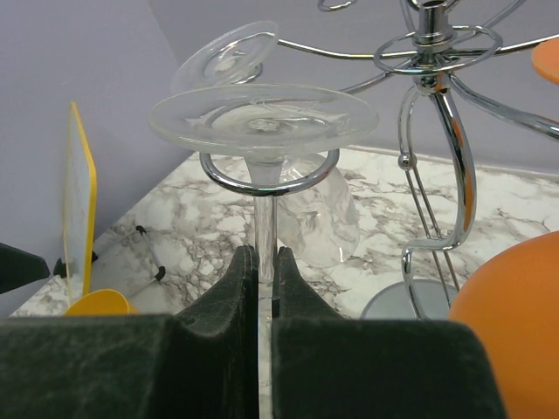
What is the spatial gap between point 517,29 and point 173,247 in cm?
59.0

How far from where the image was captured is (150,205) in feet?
2.38

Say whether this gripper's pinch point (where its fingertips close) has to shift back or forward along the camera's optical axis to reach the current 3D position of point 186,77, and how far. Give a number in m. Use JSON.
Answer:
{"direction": "forward", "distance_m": 0.037}

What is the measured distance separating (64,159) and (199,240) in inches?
12.67

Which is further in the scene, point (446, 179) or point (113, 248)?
point (113, 248)

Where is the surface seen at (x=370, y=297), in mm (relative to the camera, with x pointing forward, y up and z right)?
(435, -109, 113)

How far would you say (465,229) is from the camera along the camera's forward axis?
0.652 ft

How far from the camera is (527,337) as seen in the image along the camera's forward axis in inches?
4.70

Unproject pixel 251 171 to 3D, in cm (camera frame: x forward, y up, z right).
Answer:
(10.8, 1.3, -1.0)

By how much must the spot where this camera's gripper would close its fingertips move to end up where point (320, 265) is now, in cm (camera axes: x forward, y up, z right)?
(33.5, -5.7, 6.1)

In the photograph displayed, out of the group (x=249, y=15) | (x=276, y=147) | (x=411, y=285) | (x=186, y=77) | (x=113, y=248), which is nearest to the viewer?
(x=276, y=147)

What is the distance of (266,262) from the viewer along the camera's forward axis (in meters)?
0.13

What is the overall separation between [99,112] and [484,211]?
0.72 metres

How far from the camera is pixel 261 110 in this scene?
4.80 inches

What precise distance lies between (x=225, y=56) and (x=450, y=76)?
0.12 metres

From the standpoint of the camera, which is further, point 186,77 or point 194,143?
point 186,77

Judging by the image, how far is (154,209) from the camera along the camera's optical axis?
2.327 ft

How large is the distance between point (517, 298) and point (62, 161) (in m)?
0.75

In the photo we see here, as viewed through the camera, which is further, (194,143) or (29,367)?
(194,143)

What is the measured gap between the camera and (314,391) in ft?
0.10

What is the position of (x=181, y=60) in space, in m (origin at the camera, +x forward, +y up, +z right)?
(0.797, 0.355, -0.236)

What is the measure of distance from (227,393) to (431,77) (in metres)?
0.17

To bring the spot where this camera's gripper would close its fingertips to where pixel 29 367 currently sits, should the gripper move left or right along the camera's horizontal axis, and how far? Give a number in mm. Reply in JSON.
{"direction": "left", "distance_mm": 17}

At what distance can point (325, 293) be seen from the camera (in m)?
0.46

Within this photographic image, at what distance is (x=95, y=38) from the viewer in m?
0.66

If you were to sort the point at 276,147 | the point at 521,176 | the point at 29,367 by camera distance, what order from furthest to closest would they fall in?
the point at 521,176 > the point at 276,147 > the point at 29,367

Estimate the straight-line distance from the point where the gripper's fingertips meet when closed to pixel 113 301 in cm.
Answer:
25.4
